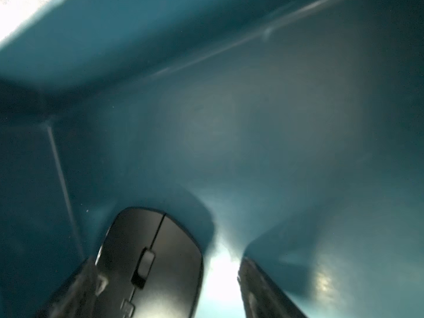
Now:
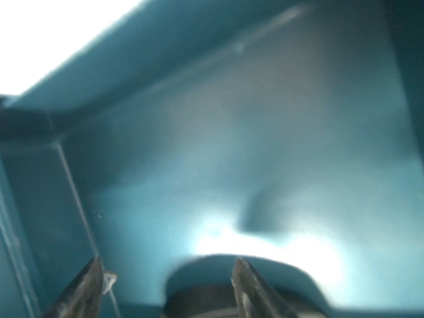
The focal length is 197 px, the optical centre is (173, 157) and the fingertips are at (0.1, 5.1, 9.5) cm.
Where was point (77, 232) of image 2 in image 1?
[61, 225]
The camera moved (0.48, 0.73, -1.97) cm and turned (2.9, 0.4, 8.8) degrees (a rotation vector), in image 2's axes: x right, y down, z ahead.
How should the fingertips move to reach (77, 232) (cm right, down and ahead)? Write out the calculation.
Match in image 1: (61, 225)
Lens distortion: small
Corrected for the turn = (61, 225) rotated by (-2.9, -0.4, -8.8) degrees = (70, 254)
Parallax in y = 254 - 232 = 22 px
Pixels from centre = 254 - 157 = 97 px
Depth = (focal length * move down - pixels from centre * move ahead) / parallax = (197 * 0.73 - 97 * (-1.97)) / 22 = (143.81 - (-191.09)) / 22 = 334.9 / 22 = 15.2 cm
Right of the camera ≈ -7.4 cm
Down from the camera ≈ 5.4 cm
From the fingertips = (right, down, depth) - fingertips = (-7.4, 5.4, 15.2) - (0.1, 5.1, 9.5) = (-7.5, 0.3, 5.7) cm
Is that point where the fingertips would close? no
